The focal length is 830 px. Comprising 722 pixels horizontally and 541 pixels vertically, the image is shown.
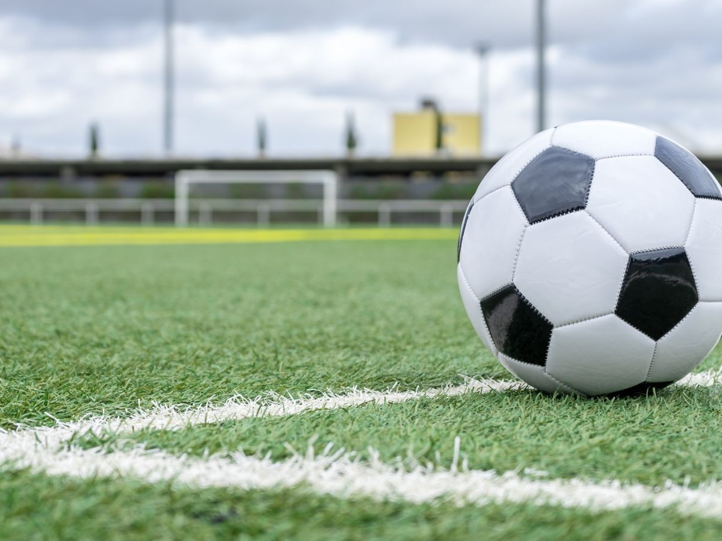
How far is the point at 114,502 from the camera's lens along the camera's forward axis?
1417 millimetres

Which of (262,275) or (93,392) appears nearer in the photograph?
(93,392)

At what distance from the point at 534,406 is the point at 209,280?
4.77 m

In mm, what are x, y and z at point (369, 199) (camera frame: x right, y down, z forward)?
(328, -2831, 33112)

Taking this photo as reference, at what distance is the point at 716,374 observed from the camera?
274 cm

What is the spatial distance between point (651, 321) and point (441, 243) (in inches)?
501

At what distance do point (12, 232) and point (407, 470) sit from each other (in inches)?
763

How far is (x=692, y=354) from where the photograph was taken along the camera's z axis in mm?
2287

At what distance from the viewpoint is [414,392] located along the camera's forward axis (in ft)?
8.03

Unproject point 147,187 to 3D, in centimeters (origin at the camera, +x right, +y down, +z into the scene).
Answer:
(-909, -352, 3591)

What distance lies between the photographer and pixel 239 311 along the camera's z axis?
14.9 feet

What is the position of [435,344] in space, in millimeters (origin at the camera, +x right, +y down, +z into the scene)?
(309, 307, 3458)

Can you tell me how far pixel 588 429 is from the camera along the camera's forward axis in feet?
6.28

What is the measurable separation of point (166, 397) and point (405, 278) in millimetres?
4690

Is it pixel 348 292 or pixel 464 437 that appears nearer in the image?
pixel 464 437

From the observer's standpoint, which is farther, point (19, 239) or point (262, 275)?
point (19, 239)

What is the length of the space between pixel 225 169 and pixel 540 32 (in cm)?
3512

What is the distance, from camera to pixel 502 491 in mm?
1475

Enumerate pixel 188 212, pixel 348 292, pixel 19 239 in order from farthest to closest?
1. pixel 188 212
2. pixel 19 239
3. pixel 348 292

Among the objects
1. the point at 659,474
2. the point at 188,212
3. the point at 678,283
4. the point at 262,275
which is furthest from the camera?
the point at 188,212

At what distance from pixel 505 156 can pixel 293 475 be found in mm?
1389

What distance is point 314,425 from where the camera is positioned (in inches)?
76.4

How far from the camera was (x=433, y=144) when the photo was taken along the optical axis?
2517 inches
